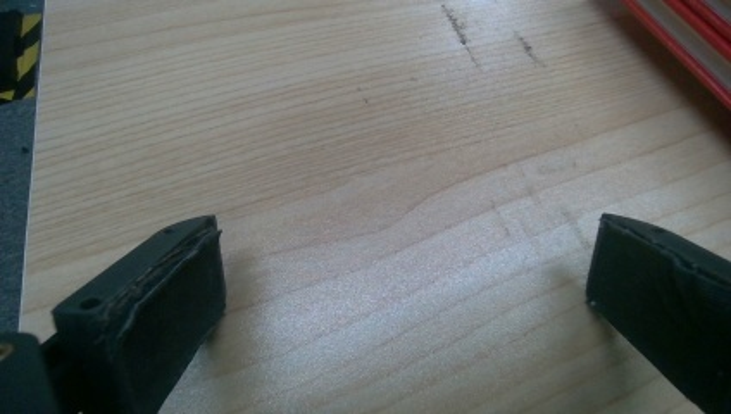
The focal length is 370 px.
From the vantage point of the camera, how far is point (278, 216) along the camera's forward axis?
107 millimetres

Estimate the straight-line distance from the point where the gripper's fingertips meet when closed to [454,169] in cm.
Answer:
2.4

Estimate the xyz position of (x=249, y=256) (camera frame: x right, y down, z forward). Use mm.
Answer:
(-31, 14, 102)

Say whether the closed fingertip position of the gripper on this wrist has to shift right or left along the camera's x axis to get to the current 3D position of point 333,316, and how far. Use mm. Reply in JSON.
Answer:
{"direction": "left", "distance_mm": 18}

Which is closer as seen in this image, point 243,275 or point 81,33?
point 243,275

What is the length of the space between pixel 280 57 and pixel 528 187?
95mm

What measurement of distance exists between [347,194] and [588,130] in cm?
8.0

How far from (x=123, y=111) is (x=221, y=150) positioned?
1.56 inches

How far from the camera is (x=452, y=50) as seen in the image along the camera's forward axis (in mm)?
135

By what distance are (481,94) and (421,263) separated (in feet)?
0.209

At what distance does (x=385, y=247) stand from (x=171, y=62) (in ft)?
0.338

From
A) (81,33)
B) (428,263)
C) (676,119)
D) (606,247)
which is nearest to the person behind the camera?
(606,247)

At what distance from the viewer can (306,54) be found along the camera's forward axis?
0.442 ft

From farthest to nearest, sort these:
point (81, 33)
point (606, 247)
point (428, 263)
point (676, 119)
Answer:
point (81, 33)
point (676, 119)
point (428, 263)
point (606, 247)

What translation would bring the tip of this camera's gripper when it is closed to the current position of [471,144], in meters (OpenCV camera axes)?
(0.023, -0.026, 0.005)

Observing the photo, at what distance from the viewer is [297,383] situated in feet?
0.289

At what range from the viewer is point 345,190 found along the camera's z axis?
0.110m

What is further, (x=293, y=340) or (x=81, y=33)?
(x=81, y=33)

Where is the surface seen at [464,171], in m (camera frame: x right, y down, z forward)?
(0.030, -0.010, 0.113)

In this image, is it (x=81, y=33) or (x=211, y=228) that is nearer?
(x=211, y=228)

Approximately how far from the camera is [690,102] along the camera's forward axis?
123 millimetres

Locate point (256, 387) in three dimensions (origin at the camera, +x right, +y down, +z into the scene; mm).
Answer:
(-26, 43, 88)

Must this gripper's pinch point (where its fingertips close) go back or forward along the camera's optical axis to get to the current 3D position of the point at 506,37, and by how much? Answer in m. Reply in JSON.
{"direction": "forward", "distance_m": 0.025}

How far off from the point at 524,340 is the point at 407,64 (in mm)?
96

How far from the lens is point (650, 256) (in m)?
0.069

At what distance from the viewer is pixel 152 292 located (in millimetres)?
60

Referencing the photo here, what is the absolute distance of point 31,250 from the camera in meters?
0.103
